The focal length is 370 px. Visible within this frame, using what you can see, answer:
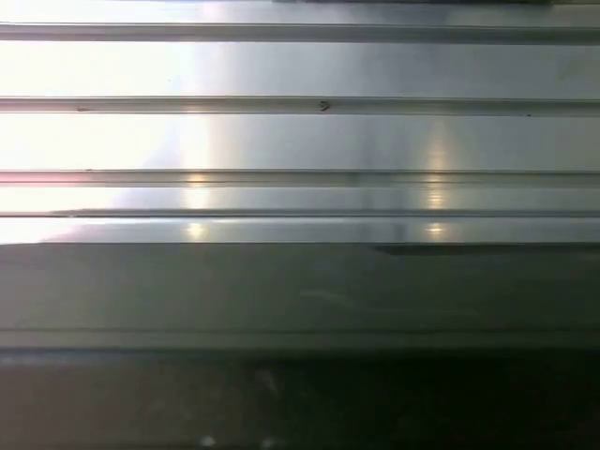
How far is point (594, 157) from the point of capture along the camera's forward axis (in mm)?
211

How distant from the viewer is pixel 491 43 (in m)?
0.20

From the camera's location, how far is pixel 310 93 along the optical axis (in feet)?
0.67

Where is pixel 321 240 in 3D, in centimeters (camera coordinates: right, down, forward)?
(1.3, 0.6, 21.1)

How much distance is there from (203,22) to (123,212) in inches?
4.49

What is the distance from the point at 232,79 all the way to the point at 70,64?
0.09 m

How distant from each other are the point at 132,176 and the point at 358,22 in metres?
0.15

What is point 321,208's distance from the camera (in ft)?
0.70

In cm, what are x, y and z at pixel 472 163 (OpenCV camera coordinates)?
(9.8, -3.7, 20.9)

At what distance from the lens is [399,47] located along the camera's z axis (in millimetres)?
204

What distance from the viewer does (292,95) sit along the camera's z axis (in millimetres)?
204

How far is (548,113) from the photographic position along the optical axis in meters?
0.21

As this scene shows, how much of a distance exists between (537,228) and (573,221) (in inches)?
0.87

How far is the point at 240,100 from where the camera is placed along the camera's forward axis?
20.4cm

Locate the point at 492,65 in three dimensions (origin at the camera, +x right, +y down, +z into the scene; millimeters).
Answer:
(109, -92, 206)

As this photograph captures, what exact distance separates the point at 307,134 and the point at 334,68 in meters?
0.04

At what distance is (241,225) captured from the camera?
0.693 ft

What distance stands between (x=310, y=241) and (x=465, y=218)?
0.09m
